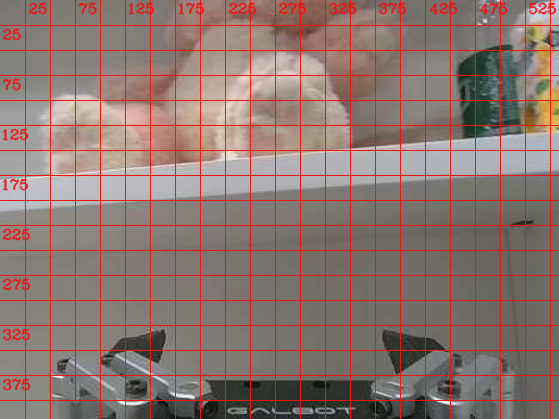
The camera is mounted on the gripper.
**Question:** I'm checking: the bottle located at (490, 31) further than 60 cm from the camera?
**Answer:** No

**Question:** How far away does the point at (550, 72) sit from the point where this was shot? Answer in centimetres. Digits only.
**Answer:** 24.9

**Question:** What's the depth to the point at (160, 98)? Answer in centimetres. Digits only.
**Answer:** 38.9

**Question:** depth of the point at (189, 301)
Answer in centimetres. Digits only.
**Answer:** 46.2

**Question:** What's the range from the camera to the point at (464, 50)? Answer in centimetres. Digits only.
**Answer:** 33.2

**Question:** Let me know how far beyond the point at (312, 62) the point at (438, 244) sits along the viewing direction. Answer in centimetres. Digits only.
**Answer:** 18.8

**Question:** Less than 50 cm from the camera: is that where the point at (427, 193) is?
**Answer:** Yes

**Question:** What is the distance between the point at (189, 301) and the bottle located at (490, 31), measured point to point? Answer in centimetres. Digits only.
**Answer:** 34.2

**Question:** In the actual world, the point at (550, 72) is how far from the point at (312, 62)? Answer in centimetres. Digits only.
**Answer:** 12.1

